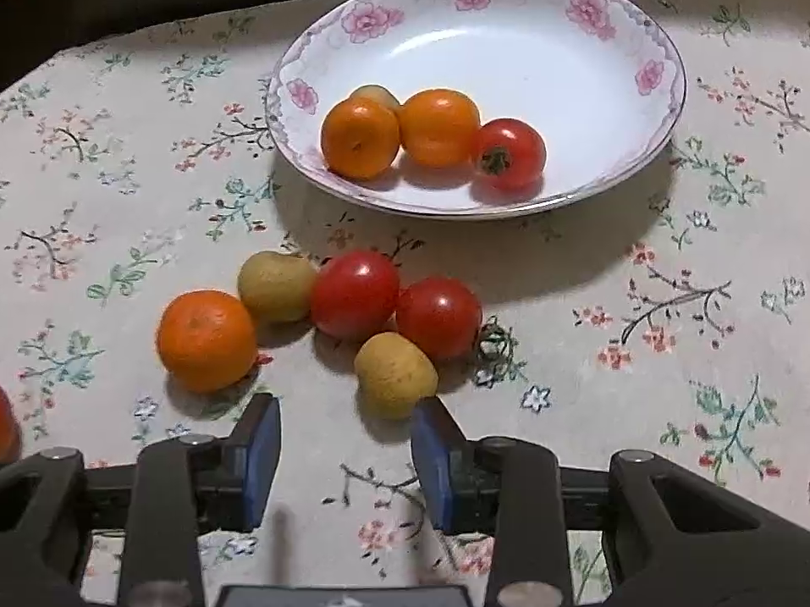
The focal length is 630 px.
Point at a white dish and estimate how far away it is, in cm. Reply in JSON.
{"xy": [556, 52], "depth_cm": 28.9}
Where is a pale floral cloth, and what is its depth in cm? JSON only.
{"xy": [786, 309], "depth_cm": 18.7}
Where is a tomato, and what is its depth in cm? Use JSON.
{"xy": [354, 297], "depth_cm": 20.6}
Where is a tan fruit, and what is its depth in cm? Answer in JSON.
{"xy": [396, 373], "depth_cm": 19.0}
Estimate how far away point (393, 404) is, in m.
0.191
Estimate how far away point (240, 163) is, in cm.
30.1
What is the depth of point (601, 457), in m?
0.176
